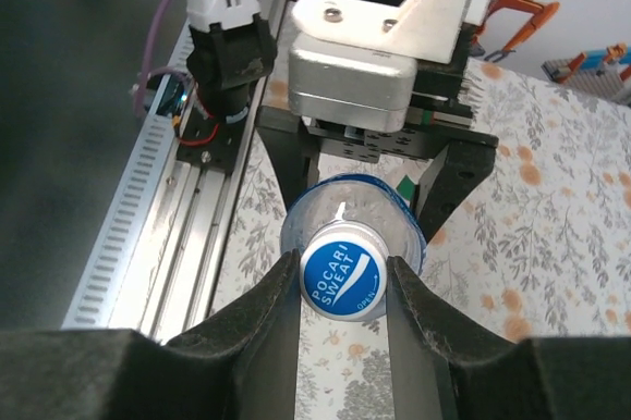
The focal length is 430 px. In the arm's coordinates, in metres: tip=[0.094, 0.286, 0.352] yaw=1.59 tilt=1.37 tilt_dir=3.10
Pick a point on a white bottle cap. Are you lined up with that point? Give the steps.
White bottle cap: at (342, 273)
Spot straight below the gripper: (345, 264)
Offset right in the image ≈ -0.005 m
Offset up in the image ≈ -0.008 m
Image right, in the arm's axes = (cos(yaw), sin(yaw)) = (cos(1.59), sin(1.59)) = (-0.019, 1.000)
Image up, in the arm's axes = (-sin(yaw), cos(yaw)) = (-1.000, -0.019)
Move = offset right * image right + offset up * image up = -0.005 * (-0.019, 1.000) + (-0.008) * (-1.000, -0.019) = (0.008, -0.005) m
Goal = tip + move = (0.094, 0.286) + (0.008, -0.005) = (0.102, 0.281) m
Length of the move = sqrt(0.008^2 + (-0.005)^2) = 0.009 m
Lined up (within 0.02 m)? 0.009 < 0.02, so yes
